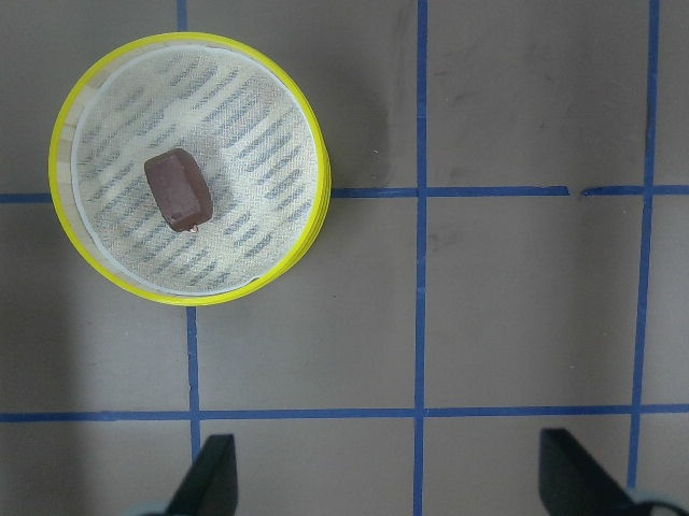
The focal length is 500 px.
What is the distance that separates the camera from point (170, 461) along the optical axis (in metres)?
0.546

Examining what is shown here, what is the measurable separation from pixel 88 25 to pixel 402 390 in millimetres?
496

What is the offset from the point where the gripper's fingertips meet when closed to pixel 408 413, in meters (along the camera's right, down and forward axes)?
(0.052, 0.113, 0.381)

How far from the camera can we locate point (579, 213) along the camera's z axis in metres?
0.518

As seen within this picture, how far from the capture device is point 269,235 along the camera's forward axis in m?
0.432

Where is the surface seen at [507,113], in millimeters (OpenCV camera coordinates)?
(160, -144, 507)

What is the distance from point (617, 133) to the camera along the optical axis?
0.510 m

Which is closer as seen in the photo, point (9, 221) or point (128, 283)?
point (128, 283)

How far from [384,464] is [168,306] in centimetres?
29.1

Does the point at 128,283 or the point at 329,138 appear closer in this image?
the point at 128,283

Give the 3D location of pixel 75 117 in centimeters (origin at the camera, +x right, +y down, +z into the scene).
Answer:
(-22.6, -11.3, 40.7)

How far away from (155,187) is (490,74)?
34.1 cm

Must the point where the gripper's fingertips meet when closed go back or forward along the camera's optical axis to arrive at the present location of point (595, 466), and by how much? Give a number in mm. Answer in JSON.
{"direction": "back", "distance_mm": 38}

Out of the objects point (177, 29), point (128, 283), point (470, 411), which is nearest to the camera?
point (128, 283)

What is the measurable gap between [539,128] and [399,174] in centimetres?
15.0

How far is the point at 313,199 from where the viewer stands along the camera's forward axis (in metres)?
0.428

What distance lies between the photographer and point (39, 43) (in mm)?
498

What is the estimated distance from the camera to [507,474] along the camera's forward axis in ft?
1.798

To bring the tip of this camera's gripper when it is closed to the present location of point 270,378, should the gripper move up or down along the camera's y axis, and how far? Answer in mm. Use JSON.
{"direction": "down", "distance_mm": 74}

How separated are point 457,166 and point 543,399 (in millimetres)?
269

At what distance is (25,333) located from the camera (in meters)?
0.530

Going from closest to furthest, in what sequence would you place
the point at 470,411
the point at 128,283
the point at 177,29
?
1. the point at 128,283
2. the point at 177,29
3. the point at 470,411

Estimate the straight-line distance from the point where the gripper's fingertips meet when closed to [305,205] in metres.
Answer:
0.293

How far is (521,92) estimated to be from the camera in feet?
1.656

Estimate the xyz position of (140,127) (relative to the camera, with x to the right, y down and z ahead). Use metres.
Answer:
(-0.178, -0.108, 0.421)

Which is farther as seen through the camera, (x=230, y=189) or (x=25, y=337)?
(x=25, y=337)

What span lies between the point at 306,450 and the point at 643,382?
37.4 cm
